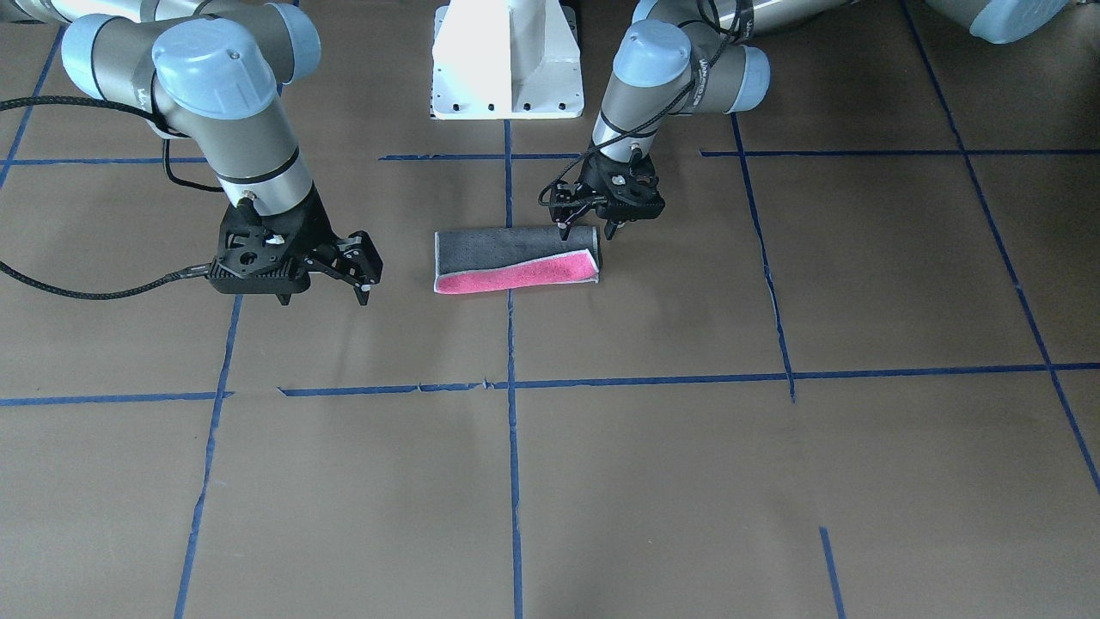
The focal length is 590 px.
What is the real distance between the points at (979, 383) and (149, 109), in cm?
105.8
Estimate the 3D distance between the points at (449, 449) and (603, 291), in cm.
32.2
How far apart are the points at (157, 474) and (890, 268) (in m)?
1.093
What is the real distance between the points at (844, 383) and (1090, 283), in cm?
47.4
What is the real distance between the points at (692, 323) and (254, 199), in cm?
60.8
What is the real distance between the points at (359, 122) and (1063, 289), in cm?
117.4
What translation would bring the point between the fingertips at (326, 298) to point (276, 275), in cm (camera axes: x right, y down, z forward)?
2.6, -1.6, -18.4
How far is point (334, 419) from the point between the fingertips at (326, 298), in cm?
19.2
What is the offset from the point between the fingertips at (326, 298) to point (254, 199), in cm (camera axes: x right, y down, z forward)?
0.9, -8.2, -18.8
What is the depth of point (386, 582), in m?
0.725
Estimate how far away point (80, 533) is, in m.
0.733
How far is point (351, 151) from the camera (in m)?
0.983
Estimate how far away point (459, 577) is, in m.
0.729
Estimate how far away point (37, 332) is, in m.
0.838
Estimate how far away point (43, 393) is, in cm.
80.5
